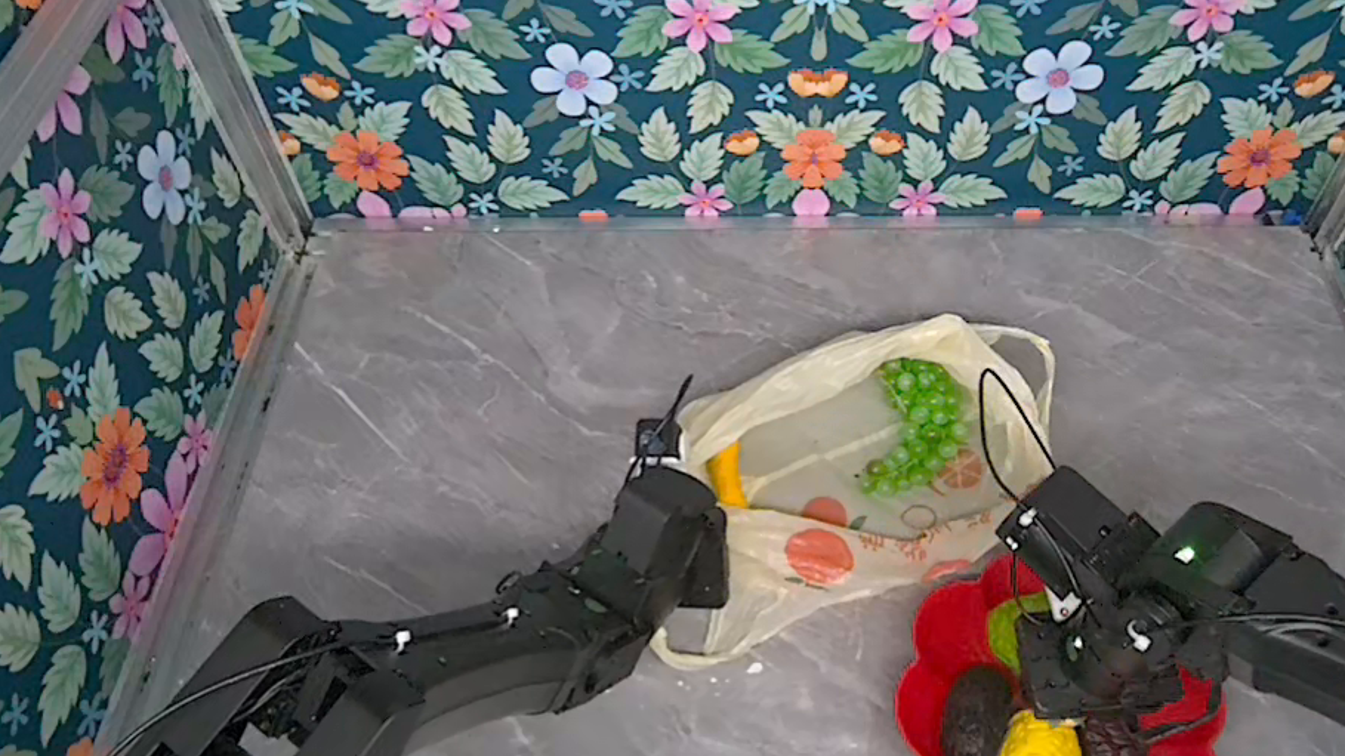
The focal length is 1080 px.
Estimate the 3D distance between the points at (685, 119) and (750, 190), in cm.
11.7
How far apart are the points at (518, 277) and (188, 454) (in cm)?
37.1
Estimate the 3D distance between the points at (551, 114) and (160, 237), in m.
0.395
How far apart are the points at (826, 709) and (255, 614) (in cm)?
52.4
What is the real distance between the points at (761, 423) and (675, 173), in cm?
38.1
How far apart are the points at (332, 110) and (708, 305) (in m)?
0.448
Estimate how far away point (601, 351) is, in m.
1.127
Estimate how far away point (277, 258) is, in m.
1.255
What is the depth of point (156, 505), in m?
1.018
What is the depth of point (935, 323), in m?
0.975
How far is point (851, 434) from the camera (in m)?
1.057
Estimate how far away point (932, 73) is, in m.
1.123
